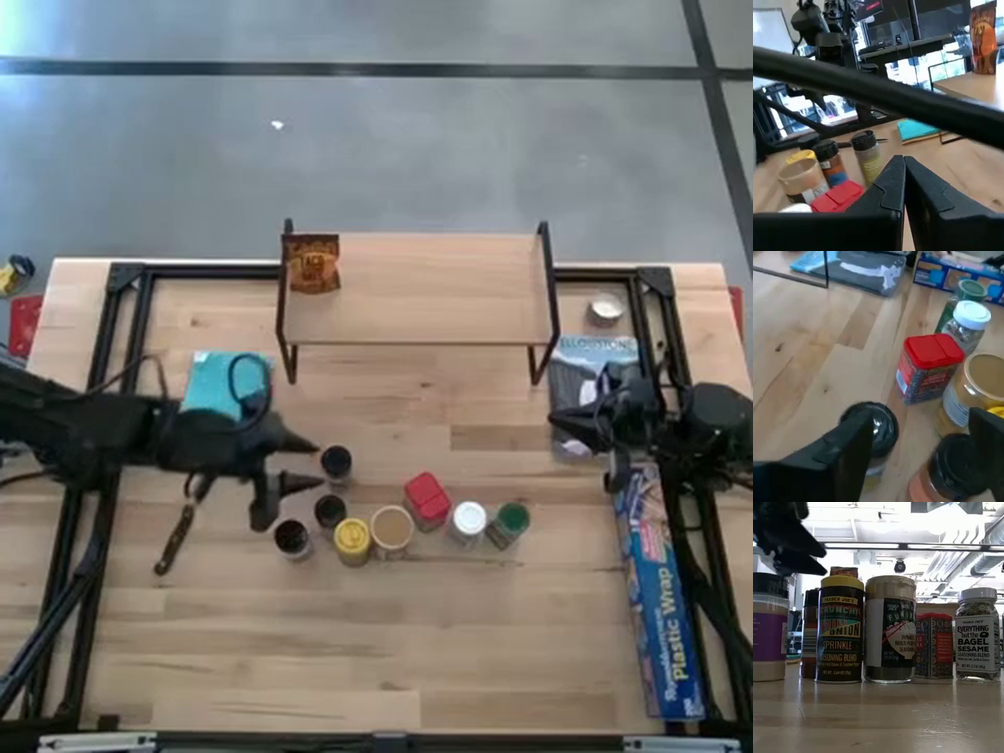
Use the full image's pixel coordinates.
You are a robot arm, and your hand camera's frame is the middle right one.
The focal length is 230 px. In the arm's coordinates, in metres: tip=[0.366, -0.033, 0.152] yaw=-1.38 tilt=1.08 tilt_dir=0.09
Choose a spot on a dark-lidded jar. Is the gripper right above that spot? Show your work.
Dark-lidded jar: at (952, 460)
Spot straight below the gripper: (881, 500)
Error right in the picture: about 0.037 m
Error up in the picture: about 0.003 m
Picture right, in the arm's axes = (cos(yaw), sin(yaw)) = (cos(-1.38), sin(-1.38)) = (0.190, -0.982)
Picture up, in the arm's axes = (-sin(yaw), cos(yaw)) = (0.982, 0.190)
Move = error right * picture right + error up * picture up = 0.037 * (0.190, -0.982) + 0.003 * (0.982, 0.190) = (0.010, -0.036) m
New position = tip + move = (0.366, -0.033) + (0.010, -0.036) = (0.376, -0.069) m
Distance to move = sqrt(0.010^2 + (-0.036)^2) = 0.037 m
Lined up (within 0.02 m)? 0.037 >= 0.02, so no
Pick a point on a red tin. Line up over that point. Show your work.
Red tin: at (928, 366)
Spot straight below the gripper: (881, 500)
Error right in the picture: about 0.037 m
Error up in the picture: about 0.116 m
Picture right, in the arm's axes = (cos(yaw), sin(yaw)) = (cos(-1.38), sin(-1.38)) = (0.190, -0.982)
Picture up, in the arm's axes = (-sin(yaw), cos(yaw)) = (0.982, 0.190)
Move = error right * picture right + error up * picture up = 0.037 * (0.190, -0.982) + 0.116 * (0.982, 0.190) = (0.121, -0.014) m
New position = tip + move = (0.366, -0.033) + (0.121, -0.014) = (0.487, -0.047) m
Distance to move = sqrt(0.121^2 + (-0.014)^2) = 0.122 m
Already lined up (within 0.02 m)? 0.122 >= 0.02, so no
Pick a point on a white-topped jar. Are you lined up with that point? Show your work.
White-topped jar: at (972, 317)
Spot straight below the gripper: (881, 500)
Error right in the picture: about 0.088 m
Error up in the picture: about 0.176 m
Picture right, in the arm's axes = (cos(yaw), sin(yaw)) = (cos(-1.38), sin(-1.38)) = (0.190, -0.982)
Picture up, in the arm's axes = (-sin(yaw), cos(yaw)) = (0.982, 0.190)
Move = error right * picture right + error up * picture up = 0.088 * (0.190, -0.982) + 0.176 * (0.982, 0.190) = (0.190, -0.053) m
New position = tip + move = (0.366, -0.033) + (0.190, -0.053) = (0.556, -0.086) m
Distance to move = sqrt(0.190^2 + (-0.053)^2) = 0.197 m
Lined up (within 0.02 m)? 0.197 >= 0.02, so no
